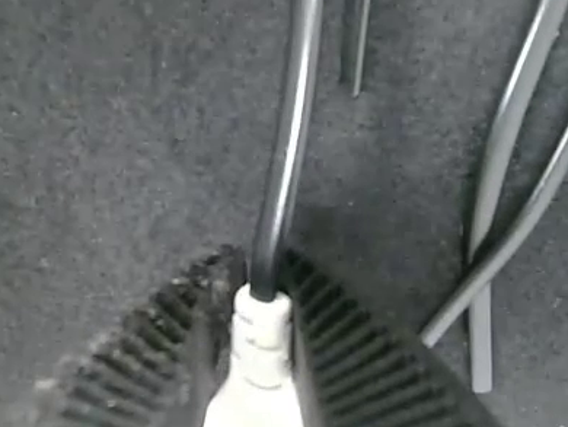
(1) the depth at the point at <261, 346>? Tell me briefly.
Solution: Looks like 4.7 in.
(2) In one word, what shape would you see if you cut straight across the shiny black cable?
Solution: Circle
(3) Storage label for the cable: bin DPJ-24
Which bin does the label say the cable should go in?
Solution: Bin DPJ-24
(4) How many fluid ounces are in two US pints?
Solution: 32 US fluid ounces
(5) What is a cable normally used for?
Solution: Carrying power or signals
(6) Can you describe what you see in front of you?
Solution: Two dark, ribbed gripper fingers are at the bottom, with a white piece between them that has a shiny black cable coming out of its top. Two grey, cable-like strips cross on the right, and a thin grey strip hangs down near the top. The surface behind everything is a speckled dark grey.
